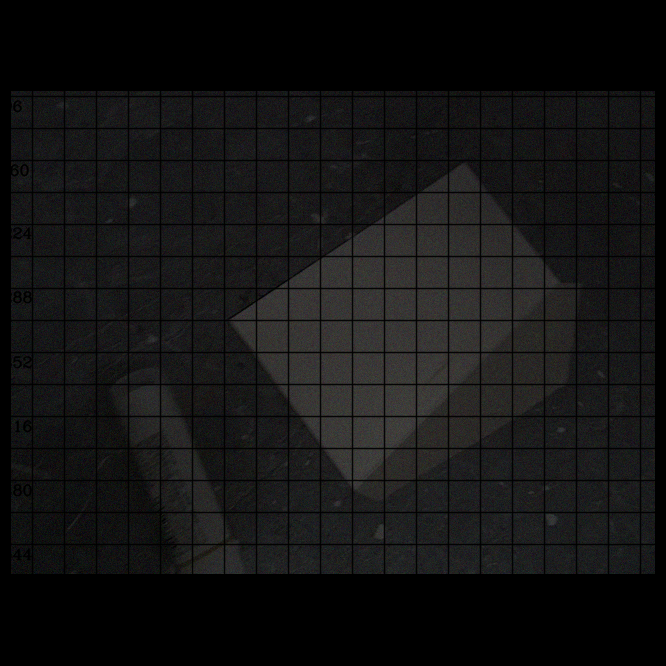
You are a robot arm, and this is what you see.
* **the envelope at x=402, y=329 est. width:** 0.14 metres
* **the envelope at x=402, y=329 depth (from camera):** 0.27 metres
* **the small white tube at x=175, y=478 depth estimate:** 0.19 metres
